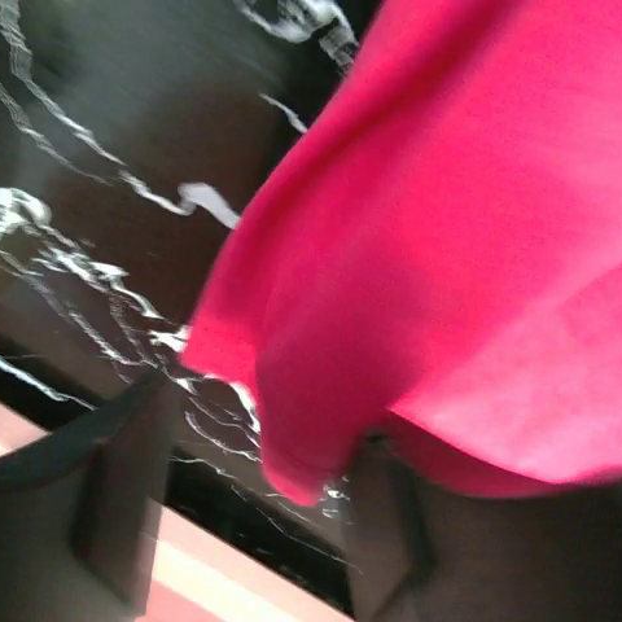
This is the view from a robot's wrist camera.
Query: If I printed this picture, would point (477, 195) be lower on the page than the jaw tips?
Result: No.
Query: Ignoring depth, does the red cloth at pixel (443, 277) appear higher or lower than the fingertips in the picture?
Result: Higher.
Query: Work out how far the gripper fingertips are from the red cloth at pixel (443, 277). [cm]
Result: 6.7 cm.
